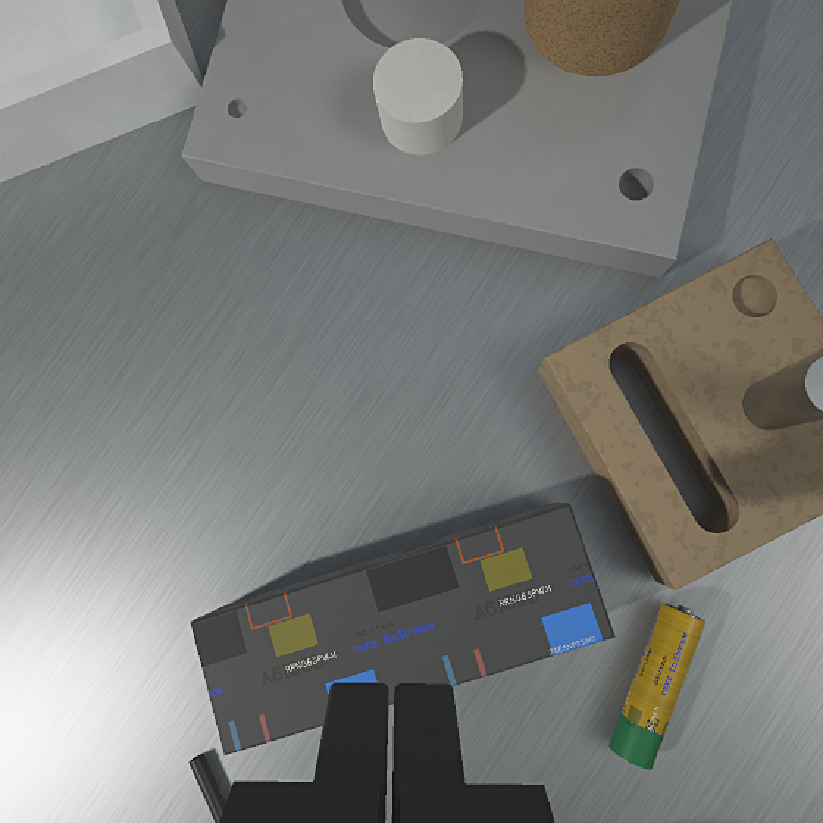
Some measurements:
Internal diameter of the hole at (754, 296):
14 millimeters
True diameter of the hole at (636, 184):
12 millimeters
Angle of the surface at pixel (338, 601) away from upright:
90°
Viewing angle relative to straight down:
8°
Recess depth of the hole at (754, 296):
4 millimeters
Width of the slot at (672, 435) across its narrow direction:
14 millimeters
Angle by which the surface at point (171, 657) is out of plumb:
90°
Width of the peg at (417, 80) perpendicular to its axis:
29 millimeters
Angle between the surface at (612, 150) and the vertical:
90°
